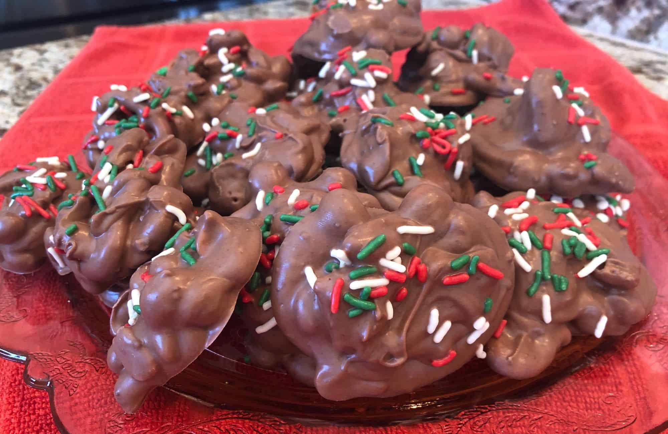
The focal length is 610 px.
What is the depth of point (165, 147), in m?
0.175
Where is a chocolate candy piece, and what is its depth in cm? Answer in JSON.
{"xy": [397, 295], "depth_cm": 13.4}
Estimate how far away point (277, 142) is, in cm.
17.8
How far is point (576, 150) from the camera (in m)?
0.183
